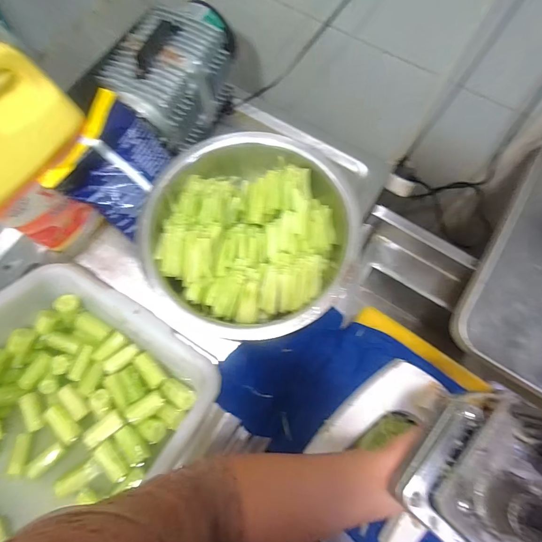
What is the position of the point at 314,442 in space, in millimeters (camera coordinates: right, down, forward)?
(63, 249, 469)

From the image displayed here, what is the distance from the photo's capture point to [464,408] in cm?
31.8

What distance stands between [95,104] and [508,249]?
657mm

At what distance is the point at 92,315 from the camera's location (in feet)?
1.954

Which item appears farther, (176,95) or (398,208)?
(398,208)

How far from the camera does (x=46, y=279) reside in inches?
21.70

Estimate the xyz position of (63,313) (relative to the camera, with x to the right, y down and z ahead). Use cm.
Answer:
(-37.0, 7.7, 57.5)

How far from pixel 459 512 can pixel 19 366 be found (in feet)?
2.163

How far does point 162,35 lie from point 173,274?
1.272 ft

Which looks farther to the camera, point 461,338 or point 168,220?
point 168,220

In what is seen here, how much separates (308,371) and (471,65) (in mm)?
549

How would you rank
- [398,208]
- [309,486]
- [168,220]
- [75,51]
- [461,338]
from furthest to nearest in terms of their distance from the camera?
[398,208] > [75,51] > [168,220] > [461,338] > [309,486]

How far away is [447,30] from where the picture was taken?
0.501 meters

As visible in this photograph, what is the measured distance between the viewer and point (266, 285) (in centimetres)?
48.3

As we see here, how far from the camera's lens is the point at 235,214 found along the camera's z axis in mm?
559

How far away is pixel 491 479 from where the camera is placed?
0.902 feet

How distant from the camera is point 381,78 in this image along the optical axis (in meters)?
0.622

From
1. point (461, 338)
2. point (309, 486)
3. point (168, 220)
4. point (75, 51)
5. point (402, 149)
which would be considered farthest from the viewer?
point (402, 149)

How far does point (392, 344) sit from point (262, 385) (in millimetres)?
223

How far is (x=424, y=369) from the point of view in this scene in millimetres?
506

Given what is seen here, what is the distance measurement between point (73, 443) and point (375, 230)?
633mm

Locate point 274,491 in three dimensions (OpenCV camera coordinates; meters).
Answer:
(0.004, 0.202, 0.295)

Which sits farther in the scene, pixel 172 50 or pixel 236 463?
pixel 172 50
